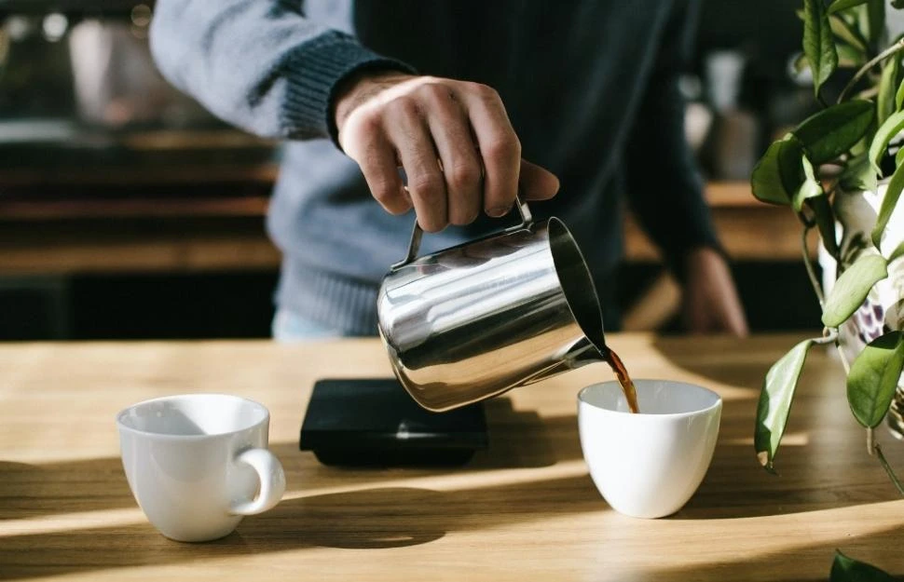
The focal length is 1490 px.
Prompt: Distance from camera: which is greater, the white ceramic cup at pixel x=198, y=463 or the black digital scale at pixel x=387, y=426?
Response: The black digital scale sits farther back.

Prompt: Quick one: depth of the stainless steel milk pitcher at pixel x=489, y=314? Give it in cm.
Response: Around 86.1 cm.

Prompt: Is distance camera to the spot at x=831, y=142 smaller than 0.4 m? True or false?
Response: false

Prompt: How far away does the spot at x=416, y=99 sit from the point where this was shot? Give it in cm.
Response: 88.5 cm.

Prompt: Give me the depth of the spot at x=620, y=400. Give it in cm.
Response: It's roughly 93.4 cm from the lens.

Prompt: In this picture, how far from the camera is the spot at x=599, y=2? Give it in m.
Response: Its depth is about 1.376 m.

